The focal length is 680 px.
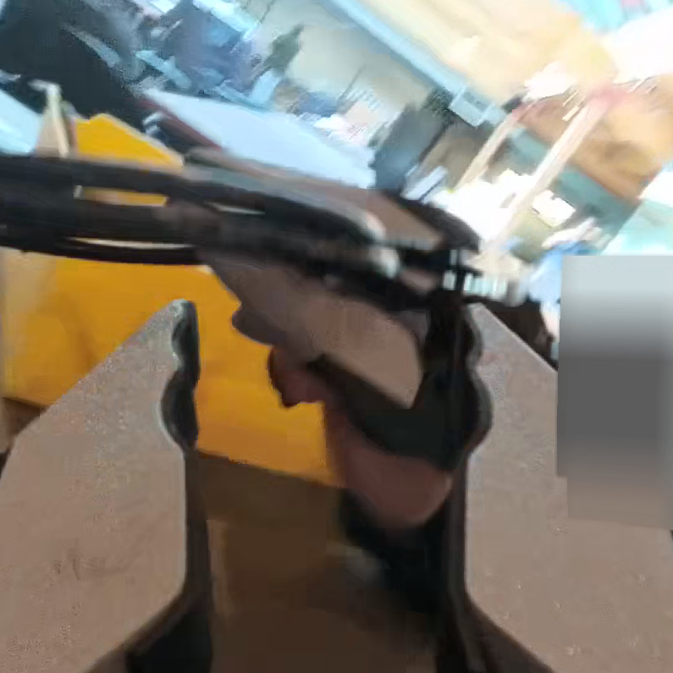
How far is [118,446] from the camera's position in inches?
3.61

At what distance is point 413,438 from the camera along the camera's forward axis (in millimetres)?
232

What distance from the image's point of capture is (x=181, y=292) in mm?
312

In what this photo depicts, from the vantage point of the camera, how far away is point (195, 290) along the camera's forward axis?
313mm

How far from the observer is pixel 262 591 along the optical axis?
0.311 metres

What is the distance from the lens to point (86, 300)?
0.302 metres

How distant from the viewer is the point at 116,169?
138mm
